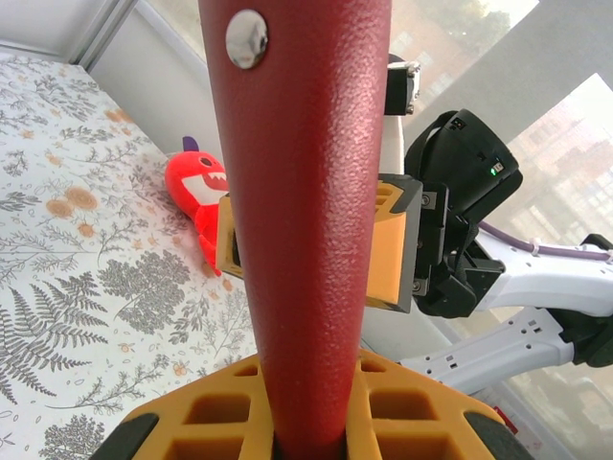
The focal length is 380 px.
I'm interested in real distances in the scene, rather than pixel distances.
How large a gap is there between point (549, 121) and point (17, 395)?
0.839m

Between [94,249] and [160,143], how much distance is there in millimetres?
438

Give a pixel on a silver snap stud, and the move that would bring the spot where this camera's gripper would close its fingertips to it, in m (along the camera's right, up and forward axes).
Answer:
[247, 39], offset (-0.008, 0.057, -0.049)

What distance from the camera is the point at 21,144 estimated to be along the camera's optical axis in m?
0.476

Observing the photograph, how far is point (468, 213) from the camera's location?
0.275m

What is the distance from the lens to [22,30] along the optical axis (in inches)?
25.24

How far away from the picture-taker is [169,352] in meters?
0.433

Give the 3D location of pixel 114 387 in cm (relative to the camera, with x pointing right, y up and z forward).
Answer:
(-18.1, -15.1, 35.9)

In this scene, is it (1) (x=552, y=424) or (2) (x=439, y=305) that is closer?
(2) (x=439, y=305)

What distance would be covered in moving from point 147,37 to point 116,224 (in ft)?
1.557

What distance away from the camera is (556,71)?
0.645m

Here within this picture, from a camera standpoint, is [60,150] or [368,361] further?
[60,150]

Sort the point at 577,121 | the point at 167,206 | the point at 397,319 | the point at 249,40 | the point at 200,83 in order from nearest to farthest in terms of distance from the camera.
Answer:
the point at 249,40 → the point at 167,206 → the point at 577,121 → the point at 200,83 → the point at 397,319

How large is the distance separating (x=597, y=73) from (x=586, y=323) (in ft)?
1.576

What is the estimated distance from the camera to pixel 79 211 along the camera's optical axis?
1.553 feet

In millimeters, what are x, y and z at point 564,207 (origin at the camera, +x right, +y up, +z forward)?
(496, 43, 707)

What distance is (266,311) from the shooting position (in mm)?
52

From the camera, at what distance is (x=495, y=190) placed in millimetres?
265
